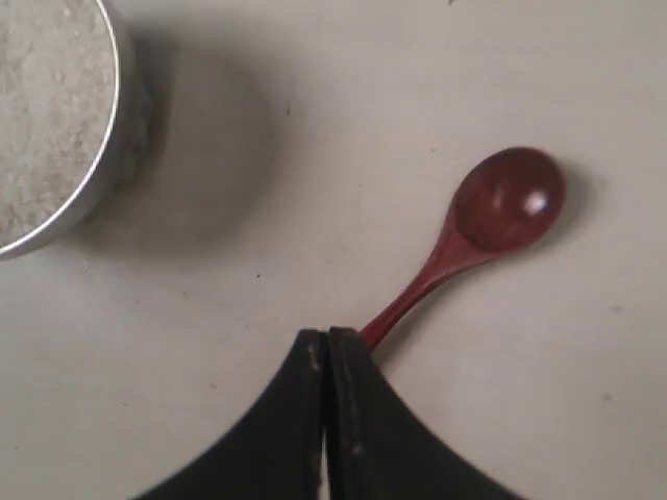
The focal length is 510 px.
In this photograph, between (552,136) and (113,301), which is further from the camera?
(113,301)

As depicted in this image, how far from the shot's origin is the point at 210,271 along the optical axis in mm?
247

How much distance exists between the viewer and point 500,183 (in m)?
0.215

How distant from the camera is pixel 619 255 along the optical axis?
222 mm

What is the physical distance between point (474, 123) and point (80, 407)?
23.1 cm

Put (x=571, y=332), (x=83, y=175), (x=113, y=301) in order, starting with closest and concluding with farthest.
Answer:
(x=83, y=175)
(x=571, y=332)
(x=113, y=301)

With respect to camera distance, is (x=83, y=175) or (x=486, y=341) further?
(x=486, y=341)

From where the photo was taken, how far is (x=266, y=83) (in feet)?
0.828

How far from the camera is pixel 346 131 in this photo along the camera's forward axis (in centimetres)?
24.4

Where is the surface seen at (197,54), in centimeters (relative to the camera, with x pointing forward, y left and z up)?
(25.9, 6.8, 8.8)

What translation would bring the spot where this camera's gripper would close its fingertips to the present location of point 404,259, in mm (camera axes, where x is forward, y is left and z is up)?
(114, -34, 18)

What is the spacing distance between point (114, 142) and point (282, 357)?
0.118 meters

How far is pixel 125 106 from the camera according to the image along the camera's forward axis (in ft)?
0.650

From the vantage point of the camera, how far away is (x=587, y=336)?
0.725ft

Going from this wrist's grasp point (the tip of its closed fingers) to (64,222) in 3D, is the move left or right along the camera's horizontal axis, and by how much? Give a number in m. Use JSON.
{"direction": "left", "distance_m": 0.102}

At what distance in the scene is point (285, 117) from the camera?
9.82 inches

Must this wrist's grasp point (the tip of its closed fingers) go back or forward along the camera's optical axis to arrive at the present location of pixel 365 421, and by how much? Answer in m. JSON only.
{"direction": "back", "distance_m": 0.041}

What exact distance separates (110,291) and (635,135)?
0.252 m

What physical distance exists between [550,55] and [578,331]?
12.4 centimetres

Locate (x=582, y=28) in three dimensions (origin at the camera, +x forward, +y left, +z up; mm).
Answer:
(235, -113, 91)

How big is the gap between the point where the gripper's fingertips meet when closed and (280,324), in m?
0.123

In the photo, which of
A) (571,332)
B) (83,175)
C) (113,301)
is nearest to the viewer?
(83,175)

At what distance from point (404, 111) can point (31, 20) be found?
165 millimetres

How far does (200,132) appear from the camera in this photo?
0.835ft

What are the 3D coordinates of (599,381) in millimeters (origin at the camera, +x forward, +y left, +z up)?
(219, -113, -64)

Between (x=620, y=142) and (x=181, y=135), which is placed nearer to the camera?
(x=620, y=142)

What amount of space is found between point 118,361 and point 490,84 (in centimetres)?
21.9
